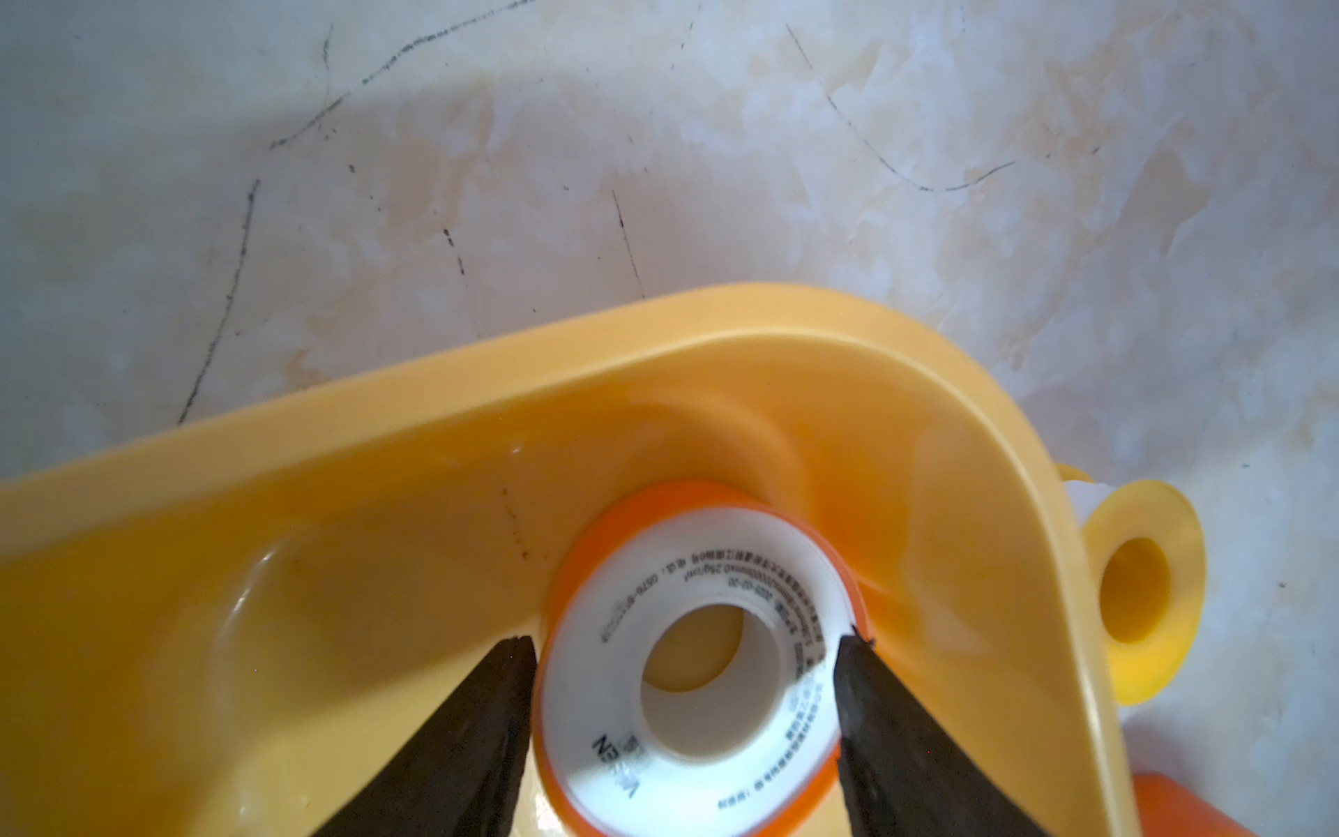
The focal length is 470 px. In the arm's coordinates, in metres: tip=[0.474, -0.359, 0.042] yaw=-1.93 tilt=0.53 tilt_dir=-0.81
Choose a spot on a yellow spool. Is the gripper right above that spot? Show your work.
Yellow spool: pixel (1141, 527)
Going straight down, the gripper lands at: (663, 646)
Offset right in the image ≈ 0.132 m
Offset up in the image ≈ 0.018 m
Image right, in the arm's axes = (cos(yaw), sin(yaw)) = (cos(-1.93), sin(-1.93)) = (-0.352, -0.936)
Image up, in the arm's axes = (-sin(yaw), cos(yaw)) = (0.936, -0.352)
Move = offset right × image right + offset up × image up = 0.132 × (-0.352, -0.936) + 0.018 × (0.936, -0.352) = (-0.030, -0.130) m
Goal = tip + move = (0.474, -0.359) + (-0.030, -0.130) = (0.444, -0.489) m
Length of the move = √((-0.030)² + (-0.130)²) = 0.133 m
Lined up (within 0.02 m)? 0.133 ≥ 0.02, so no
